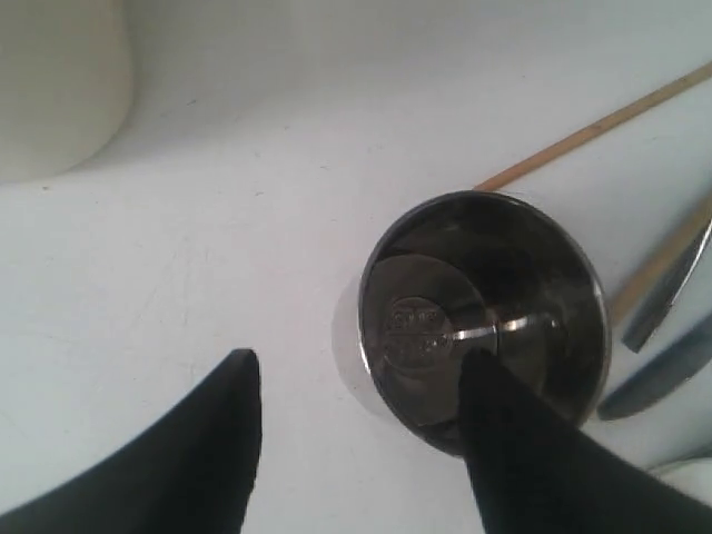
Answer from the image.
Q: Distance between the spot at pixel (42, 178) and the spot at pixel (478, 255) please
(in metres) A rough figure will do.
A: Approximately 0.19 metres.
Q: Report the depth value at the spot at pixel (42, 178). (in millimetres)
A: 236 millimetres, roughly.
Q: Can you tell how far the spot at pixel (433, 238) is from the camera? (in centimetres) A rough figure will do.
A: I'd say 23 centimetres.
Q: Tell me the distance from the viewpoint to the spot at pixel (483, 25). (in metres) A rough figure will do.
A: Close to 0.30 metres.
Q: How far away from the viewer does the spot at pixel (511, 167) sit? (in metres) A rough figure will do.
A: It's about 0.28 metres away.
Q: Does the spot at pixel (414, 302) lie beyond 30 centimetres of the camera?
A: No.
